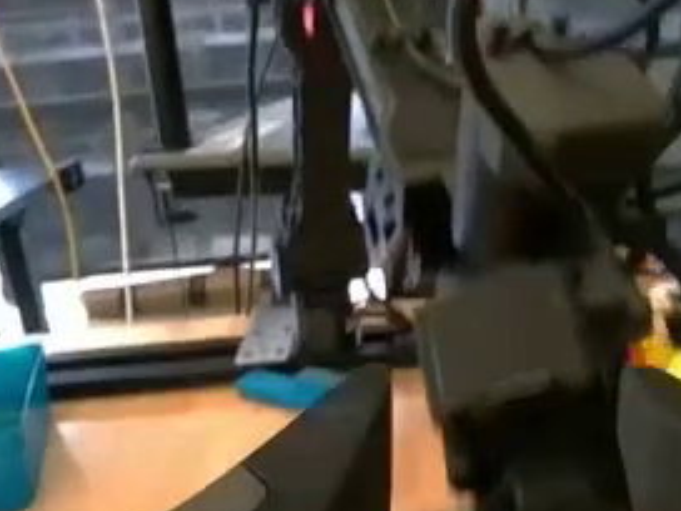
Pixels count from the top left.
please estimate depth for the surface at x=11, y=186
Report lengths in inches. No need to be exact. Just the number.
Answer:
93
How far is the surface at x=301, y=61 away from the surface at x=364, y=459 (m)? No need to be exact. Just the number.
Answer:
0.50
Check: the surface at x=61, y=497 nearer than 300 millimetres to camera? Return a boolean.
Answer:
False
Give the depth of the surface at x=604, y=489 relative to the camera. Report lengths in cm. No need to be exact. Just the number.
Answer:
22
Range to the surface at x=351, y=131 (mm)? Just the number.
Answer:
618
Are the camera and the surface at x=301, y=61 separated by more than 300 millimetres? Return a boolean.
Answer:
True
